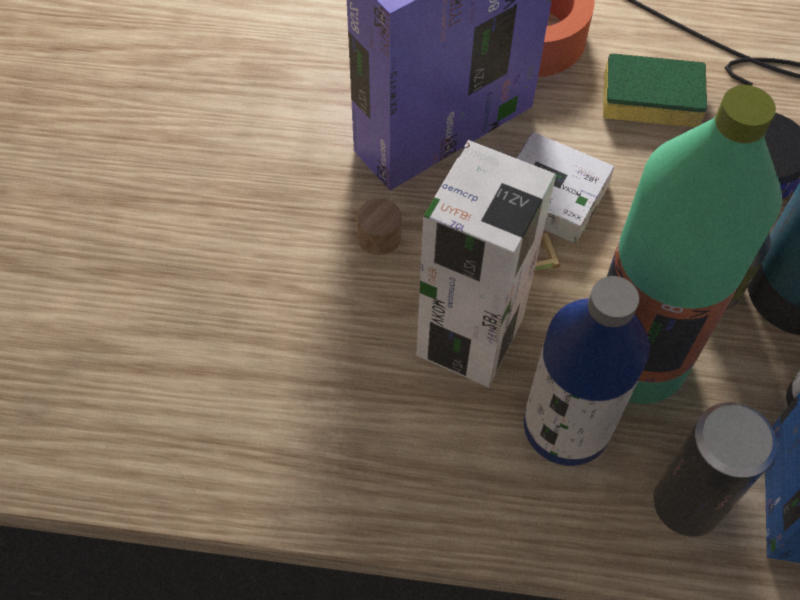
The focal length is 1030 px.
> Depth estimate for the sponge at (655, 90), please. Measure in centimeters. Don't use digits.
ninety-six centimetres
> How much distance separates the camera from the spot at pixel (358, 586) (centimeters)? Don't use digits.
one hundred fifty-six centimetres
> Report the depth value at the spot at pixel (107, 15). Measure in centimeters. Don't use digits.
one hundred four centimetres
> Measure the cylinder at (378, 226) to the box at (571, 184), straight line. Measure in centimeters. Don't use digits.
eighteen centimetres
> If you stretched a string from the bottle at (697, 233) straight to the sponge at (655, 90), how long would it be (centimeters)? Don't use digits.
thirty-seven centimetres
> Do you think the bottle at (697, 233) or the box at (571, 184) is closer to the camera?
the bottle
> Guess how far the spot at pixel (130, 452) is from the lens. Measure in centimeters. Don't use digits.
eighty-one centimetres
